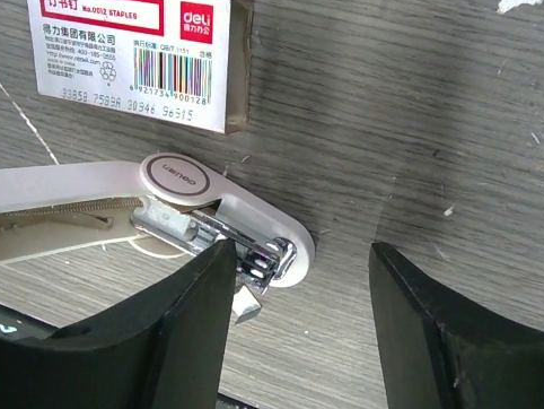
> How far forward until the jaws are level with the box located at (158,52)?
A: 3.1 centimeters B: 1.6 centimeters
A
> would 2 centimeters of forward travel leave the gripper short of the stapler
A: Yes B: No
B
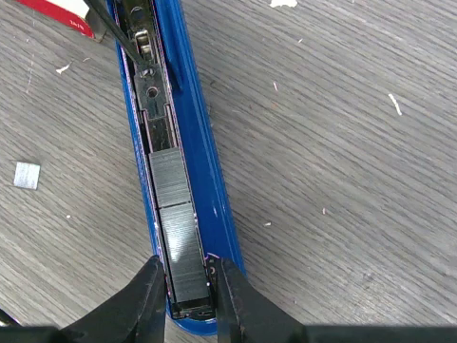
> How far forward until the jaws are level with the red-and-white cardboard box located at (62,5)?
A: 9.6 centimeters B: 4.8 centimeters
A
